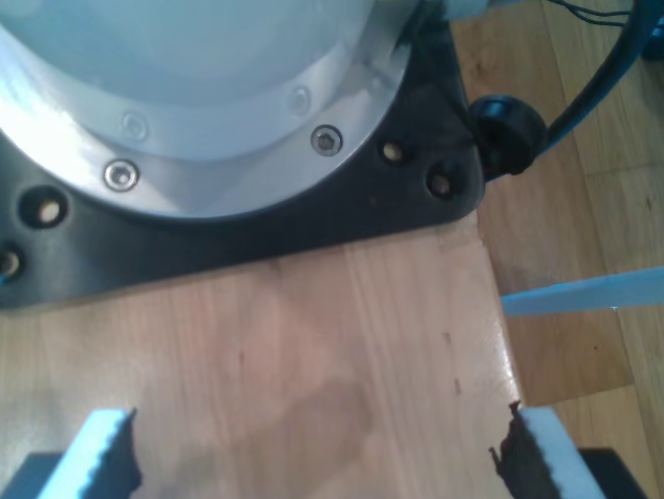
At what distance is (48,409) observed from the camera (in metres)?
0.171

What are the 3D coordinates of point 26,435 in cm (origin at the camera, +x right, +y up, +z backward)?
(-8.0, -4.9, -17.0)

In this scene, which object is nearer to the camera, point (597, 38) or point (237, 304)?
point (237, 304)

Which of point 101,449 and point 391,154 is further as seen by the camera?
point 391,154

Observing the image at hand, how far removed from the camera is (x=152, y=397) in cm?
17.5

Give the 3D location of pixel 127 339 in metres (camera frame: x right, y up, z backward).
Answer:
(-0.056, -0.025, -0.176)

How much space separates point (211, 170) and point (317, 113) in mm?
30

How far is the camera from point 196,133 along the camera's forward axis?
12.0cm

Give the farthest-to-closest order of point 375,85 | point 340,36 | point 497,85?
point 497,85 > point 375,85 > point 340,36

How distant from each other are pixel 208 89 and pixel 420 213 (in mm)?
96

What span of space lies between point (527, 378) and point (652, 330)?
235mm

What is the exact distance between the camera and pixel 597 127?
1.133 meters

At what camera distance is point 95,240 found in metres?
0.173

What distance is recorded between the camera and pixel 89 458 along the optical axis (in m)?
0.110

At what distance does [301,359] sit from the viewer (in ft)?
0.596

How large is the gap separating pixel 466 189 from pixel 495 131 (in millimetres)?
21

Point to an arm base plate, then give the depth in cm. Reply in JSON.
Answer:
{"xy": [260, 237], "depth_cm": 16.8}

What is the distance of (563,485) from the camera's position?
0.100m
